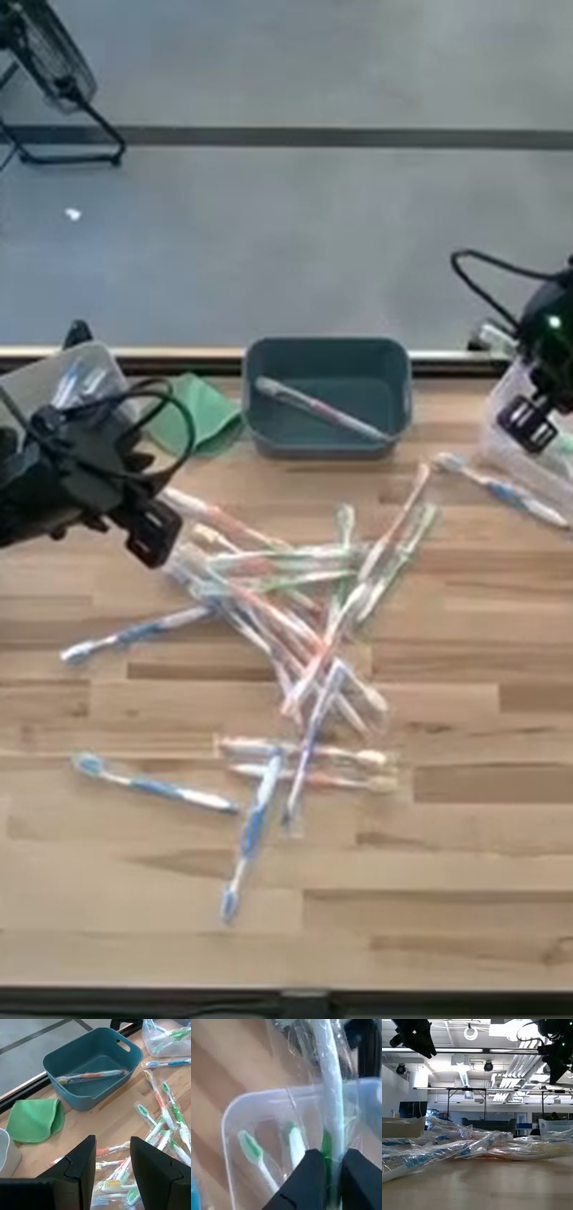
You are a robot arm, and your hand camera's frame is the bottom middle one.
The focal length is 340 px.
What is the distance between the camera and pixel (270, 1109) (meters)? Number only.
0.314
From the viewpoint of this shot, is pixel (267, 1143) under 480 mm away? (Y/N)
Y
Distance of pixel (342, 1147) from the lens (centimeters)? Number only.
9.9
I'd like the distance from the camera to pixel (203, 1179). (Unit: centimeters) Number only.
29.2
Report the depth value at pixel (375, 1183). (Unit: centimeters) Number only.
7.8
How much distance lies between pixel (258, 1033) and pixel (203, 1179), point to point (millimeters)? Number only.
142
